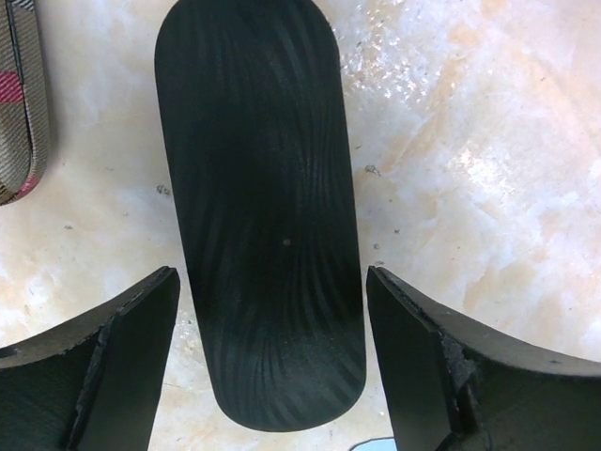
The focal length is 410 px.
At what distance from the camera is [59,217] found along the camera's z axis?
0.533 feet

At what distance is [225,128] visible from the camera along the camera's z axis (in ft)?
0.422

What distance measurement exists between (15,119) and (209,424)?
0.154 m

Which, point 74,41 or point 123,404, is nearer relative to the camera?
point 123,404

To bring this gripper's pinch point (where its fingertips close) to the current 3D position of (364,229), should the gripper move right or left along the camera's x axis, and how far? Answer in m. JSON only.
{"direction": "right", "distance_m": 0.037}

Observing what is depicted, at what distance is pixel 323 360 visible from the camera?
0.479 ft

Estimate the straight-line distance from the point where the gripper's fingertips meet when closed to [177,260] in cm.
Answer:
4.7

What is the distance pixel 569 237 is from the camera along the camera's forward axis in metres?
0.173

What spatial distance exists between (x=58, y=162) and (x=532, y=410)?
17.1cm

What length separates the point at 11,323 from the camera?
174 mm

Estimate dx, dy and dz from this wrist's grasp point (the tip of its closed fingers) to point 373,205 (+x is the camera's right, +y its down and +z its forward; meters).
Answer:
(0.040, -0.027, 0.018)

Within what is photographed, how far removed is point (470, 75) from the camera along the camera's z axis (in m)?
0.155

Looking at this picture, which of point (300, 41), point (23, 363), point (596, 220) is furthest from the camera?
point (596, 220)

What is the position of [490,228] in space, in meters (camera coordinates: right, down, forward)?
(0.077, 0.001, 0.171)

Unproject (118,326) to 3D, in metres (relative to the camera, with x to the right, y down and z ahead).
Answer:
(-0.042, 0.023, 0.090)

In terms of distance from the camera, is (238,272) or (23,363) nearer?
(23,363)

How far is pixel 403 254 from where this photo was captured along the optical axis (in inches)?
6.79

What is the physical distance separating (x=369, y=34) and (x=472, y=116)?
50 mm

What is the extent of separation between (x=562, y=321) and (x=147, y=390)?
0.172 meters

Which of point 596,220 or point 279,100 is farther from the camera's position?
point 596,220

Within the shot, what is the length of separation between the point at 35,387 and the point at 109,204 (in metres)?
0.117

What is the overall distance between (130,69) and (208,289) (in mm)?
88

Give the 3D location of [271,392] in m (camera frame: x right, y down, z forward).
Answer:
(-0.011, 0.061, 0.148)

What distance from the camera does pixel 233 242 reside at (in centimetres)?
13.5

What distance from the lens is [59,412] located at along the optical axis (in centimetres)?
6.4

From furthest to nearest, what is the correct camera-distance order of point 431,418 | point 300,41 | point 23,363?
point 300,41
point 431,418
point 23,363

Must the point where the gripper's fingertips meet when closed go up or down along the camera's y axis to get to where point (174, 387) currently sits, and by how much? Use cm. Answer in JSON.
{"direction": "down", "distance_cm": 5.6}
